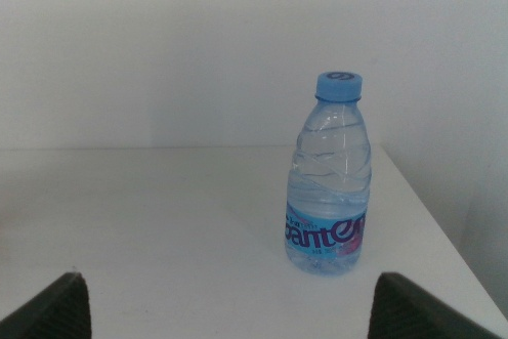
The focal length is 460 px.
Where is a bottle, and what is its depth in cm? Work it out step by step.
Position in the image: (330, 177)
Opposite edges: (319, 274), (341, 72)
Apparent size = sqrt((341 - 319)^2 + (274 - 72)^2) = 203 px
Physical size: about 16.6 cm
Depth = focal length * physical size / apparent size = 460 * 16.6 / 203 = 37.6 cm
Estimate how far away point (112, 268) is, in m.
0.412
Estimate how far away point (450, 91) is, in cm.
59.6
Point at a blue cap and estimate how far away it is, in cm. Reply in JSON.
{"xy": [339, 83], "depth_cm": 33.4}
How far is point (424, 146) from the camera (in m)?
0.634
